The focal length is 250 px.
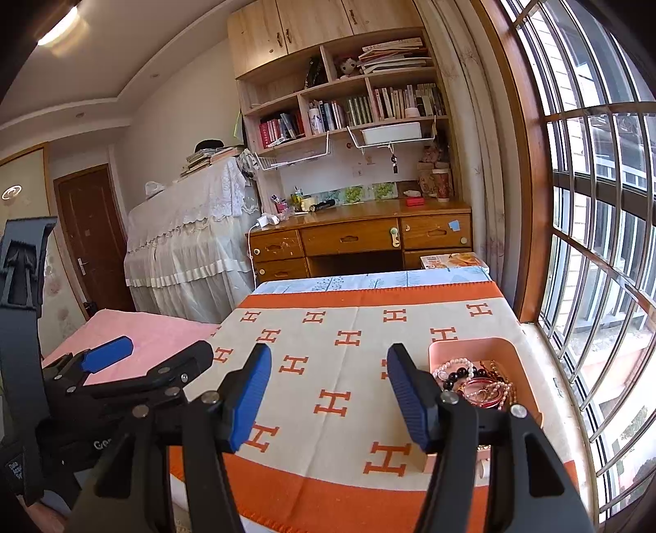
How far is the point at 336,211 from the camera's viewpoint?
1.394 metres

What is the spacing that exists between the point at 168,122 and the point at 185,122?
30.6 centimetres

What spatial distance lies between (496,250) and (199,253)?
1629 mm

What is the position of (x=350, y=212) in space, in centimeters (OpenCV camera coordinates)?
(11.4, -36.7, 127.1)

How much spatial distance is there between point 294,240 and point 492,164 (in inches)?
40.08

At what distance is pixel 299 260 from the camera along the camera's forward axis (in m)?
1.325

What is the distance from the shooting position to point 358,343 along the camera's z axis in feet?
1.426

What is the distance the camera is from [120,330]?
96.9 centimetres

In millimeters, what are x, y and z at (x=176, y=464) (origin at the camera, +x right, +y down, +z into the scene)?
(-216, 257, 235)

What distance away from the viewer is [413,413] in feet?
0.261

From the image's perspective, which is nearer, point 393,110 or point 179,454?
point 179,454

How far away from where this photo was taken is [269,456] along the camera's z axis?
0.254 meters

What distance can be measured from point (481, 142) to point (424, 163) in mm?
549

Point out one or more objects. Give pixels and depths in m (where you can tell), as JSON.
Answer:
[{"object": "pink tray", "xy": [472, 349], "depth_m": 0.312}, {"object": "barred window", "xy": [595, 245]}]

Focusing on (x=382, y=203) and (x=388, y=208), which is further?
(x=382, y=203)

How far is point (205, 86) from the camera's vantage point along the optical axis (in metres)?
1.449

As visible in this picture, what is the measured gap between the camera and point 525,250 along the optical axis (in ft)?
2.378
